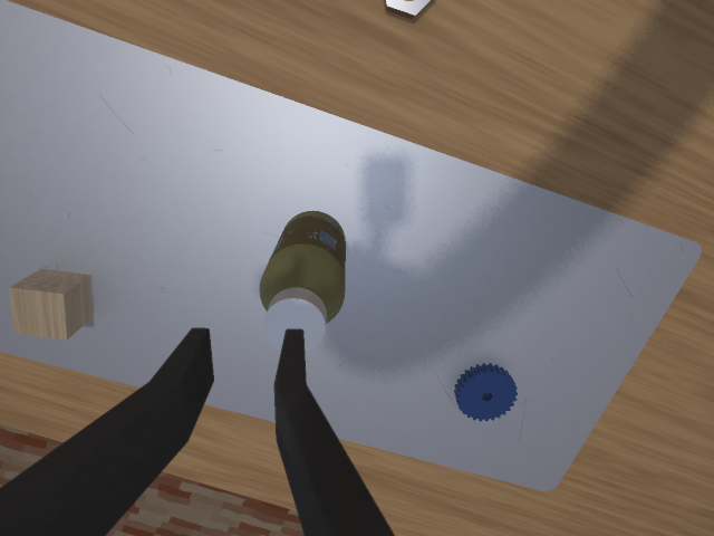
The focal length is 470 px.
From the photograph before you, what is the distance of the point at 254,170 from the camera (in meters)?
0.333

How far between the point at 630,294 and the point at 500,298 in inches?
4.14

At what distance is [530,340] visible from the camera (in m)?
0.386

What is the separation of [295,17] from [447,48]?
0.336 feet

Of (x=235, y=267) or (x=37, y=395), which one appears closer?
(x=235, y=267)

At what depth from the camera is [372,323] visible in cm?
37.8

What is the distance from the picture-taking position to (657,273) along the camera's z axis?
367 mm

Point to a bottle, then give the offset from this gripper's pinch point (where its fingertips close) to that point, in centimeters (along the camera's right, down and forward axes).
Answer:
(305, 278), offset (-0.1, -1.6, 12.9)

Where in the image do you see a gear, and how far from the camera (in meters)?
(485,392), 0.390 meters

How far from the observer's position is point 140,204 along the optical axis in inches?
13.40

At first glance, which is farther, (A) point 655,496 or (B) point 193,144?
(A) point 655,496

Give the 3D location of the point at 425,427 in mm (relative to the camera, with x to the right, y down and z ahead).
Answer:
(61, 142, 415)

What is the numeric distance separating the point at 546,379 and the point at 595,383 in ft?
0.144

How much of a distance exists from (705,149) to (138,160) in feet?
1.334

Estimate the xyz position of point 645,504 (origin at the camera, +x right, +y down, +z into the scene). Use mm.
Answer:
(283, 231, 456)

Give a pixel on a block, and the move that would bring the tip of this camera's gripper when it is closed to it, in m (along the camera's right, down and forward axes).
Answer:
(51, 304), offset (-0.188, 0.004, 0.215)

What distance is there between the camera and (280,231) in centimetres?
35.0

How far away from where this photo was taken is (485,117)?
326 millimetres

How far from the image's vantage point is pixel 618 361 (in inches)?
15.56
